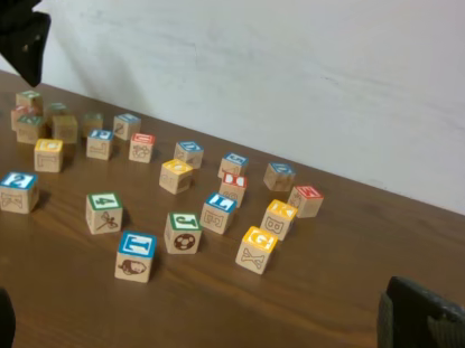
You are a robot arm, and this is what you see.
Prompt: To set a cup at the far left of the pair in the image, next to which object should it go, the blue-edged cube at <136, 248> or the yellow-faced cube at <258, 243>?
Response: The blue-edged cube

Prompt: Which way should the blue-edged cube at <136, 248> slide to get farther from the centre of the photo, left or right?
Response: Left

